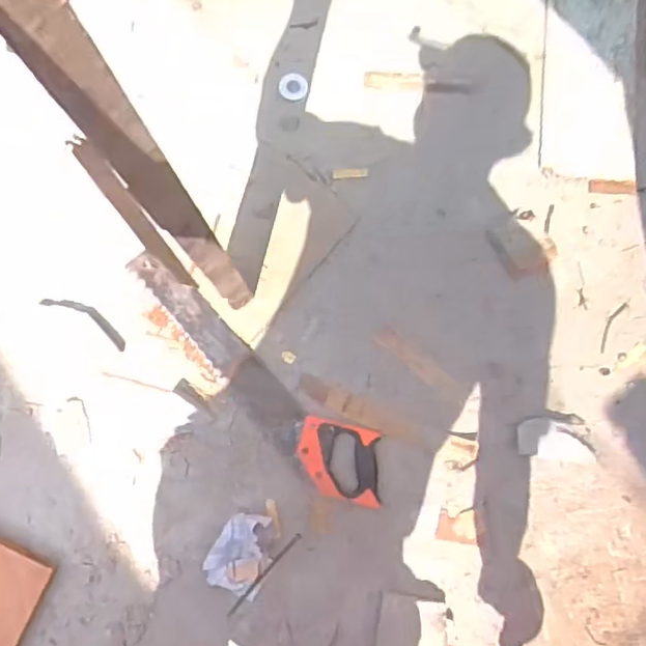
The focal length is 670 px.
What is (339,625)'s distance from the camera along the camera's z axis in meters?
1.007

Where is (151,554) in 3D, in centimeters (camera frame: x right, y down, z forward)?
(-26.8, 36.3, 104.2)

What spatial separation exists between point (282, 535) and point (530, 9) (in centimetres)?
102.1

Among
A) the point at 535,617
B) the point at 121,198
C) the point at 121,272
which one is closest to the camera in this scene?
the point at 121,198

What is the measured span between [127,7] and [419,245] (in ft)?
2.312

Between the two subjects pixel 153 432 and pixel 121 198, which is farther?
pixel 153 432

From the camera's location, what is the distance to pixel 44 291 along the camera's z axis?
3.736 ft

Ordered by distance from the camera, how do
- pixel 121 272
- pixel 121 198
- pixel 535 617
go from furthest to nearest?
pixel 121 272
pixel 535 617
pixel 121 198

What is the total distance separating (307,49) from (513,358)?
670mm

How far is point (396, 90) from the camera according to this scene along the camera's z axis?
1.197 m

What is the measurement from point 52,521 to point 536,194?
97.1cm

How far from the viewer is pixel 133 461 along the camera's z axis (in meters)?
1.071

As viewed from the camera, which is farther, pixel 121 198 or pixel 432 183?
pixel 432 183

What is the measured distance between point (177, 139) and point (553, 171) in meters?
0.666

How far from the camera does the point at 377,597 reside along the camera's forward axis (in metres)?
1.004

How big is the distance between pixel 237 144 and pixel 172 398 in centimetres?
46.3

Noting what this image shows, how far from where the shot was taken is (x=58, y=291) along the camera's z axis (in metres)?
1.138

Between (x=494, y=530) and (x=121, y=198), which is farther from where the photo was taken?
(x=494, y=530)

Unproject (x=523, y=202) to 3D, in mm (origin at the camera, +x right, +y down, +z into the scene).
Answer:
(348, -209, 1156)

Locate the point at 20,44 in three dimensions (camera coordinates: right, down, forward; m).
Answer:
(-0.163, -0.151, 0.359)

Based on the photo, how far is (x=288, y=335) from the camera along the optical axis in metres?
1.119

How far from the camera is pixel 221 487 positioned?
3.471 ft

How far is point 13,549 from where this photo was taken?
1.042 metres
